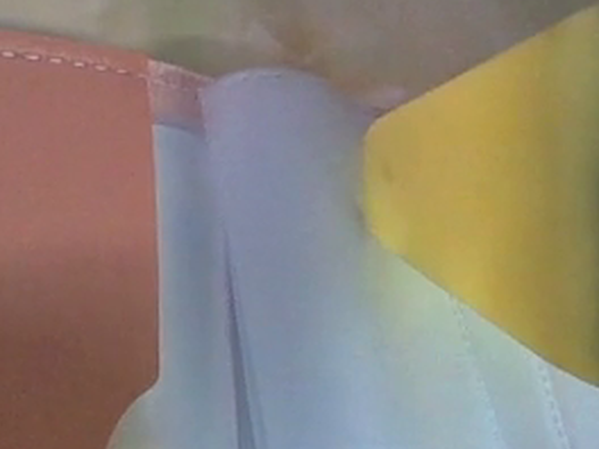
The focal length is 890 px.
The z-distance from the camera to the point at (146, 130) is 11.7 cm.
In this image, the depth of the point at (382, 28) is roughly 15.4 cm.
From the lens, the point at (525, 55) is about 8.9 cm away.
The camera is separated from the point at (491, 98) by 9.4 cm.
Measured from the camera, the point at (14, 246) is 10.3 cm away.
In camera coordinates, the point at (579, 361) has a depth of 9.2 cm.
